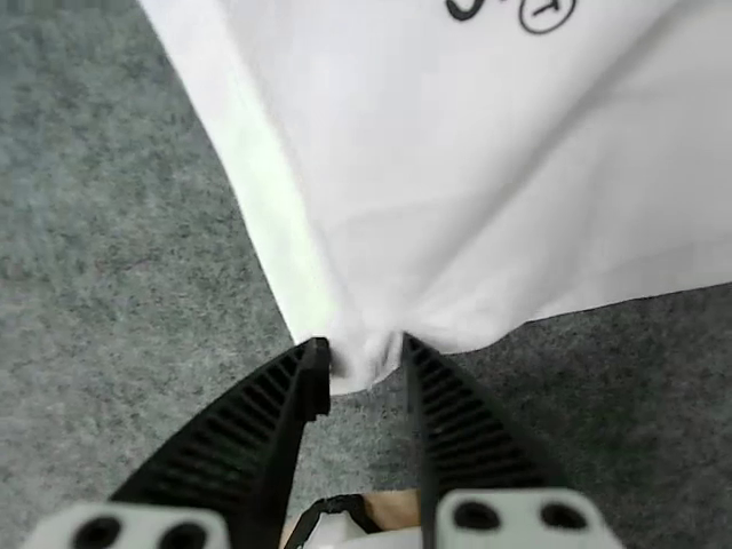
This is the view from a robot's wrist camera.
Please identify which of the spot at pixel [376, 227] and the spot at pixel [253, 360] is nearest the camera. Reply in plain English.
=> Closer: the spot at pixel [376, 227]
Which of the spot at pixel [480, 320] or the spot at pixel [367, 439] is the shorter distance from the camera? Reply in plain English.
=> The spot at pixel [480, 320], I think.
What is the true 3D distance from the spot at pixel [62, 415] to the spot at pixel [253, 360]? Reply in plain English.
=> It's about 71 millimetres.
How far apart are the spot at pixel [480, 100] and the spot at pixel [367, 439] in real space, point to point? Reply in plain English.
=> Straight line: 112 millimetres.
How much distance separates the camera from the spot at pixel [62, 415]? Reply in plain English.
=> Approximately 177 millimetres.
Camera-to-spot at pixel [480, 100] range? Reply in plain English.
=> Its depth is about 129 millimetres.
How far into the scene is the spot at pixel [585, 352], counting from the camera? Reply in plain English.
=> I'd say 161 millimetres.
